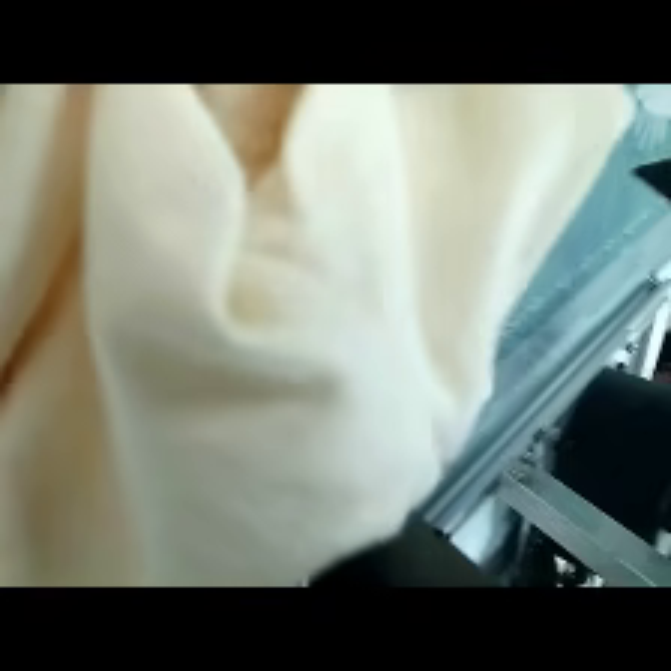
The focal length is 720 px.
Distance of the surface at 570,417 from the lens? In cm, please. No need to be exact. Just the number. 48
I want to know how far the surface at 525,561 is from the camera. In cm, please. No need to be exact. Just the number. 51
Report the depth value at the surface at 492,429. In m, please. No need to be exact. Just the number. 0.40
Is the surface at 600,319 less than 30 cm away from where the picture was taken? No.
